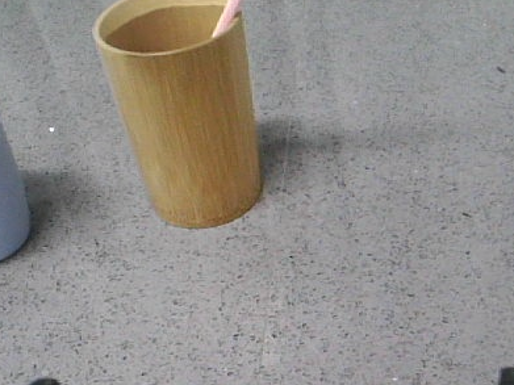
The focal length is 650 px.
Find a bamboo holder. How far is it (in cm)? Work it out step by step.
Position in the image: (180, 82)
Endpoints: (126, 126), (250, 85)
Span in the image = √((250 - 126)² + (126 - 85)²) = 131 px
True span ≈ 7.6 cm
Depth = focal length · true span / span in the image = 650 · 7.6 / 131 = 37.7 cm
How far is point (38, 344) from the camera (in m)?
0.373
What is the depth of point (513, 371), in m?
0.113
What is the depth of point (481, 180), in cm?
44.1
